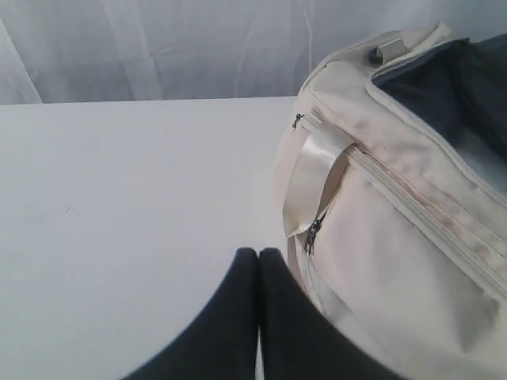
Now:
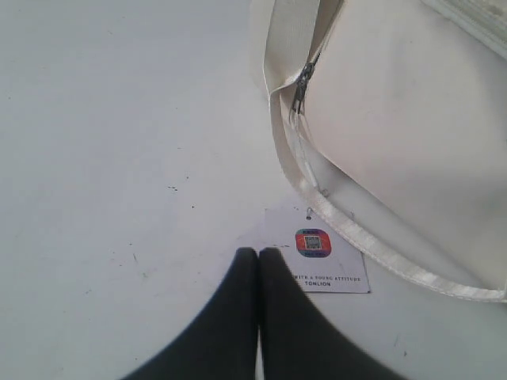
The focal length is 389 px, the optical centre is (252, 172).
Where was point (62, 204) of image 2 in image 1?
[123, 323]
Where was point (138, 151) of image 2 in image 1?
[180, 271]
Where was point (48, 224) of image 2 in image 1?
[114, 341]
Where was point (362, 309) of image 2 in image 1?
out of view
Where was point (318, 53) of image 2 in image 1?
[324, 214]
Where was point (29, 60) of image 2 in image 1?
[92, 175]
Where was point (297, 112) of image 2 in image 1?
[308, 253]
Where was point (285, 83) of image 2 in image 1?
[299, 229]
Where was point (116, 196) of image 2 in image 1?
[164, 316]
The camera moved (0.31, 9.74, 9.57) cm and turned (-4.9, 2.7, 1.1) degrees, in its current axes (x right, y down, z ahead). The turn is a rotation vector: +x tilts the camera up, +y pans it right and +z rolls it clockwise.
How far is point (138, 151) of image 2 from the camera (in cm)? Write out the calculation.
Same point in image 1: (180, 271)
Lens distortion: small
Without the rotation = (180, 271) rotated by (4.9, -2.7, -1.1) degrees = (164, 239)
Shift in y = 239 − 151 = 88 px
Pixels from centre = 239 − 172 = 67 px
Depth = (focal length × move down − pixels from centre × move ahead) / shift = (389 × 9.74 − 67 × 9.57) / 88 = (3788.86 − 641.19) / 88 = 3147.67 / 88 = 35.8 cm
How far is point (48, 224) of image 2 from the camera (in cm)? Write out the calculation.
Same point in image 1: (114, 341)
Lens distortion: small
Without the rotation = (114, 341) rotated by (4.9, -2.7, -1.1) degrees = (101, 308)
Shift in y = 308 − 224 = 84 px
Pixels from centre = 308 − 172 = 136 px
Depth = (focal length × move down − pixels from centre × move ahead) / shift = (389 × 9.74 − 136 × 9.57) / 84 = (3788.86 − 1301.52) / 84 = 2487.34 / 84 = 29.6 cm
